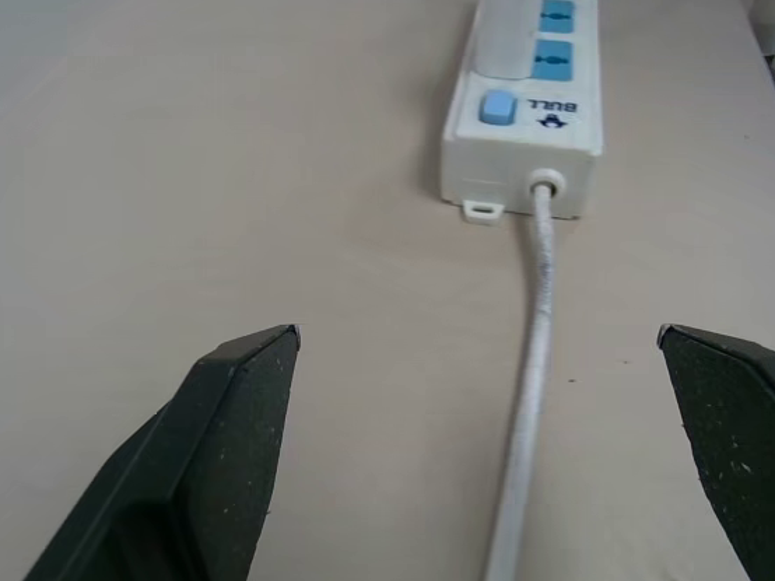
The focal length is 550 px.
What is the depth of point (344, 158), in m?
0.23
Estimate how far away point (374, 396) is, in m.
0.16
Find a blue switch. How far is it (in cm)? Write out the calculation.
Position in the image: (498, 105)
Edge pixels: (482, 105), (515, 110)
Apparent size = sqrt((515 - 482)**2 + (110 - 105)**2) = 33 px
Actual size ~ 1.2 cm
Distance from the camera = focal length * actual size / apparent size = 550 * 1.2 / 33 = 20.0 cm
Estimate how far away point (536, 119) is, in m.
0.20
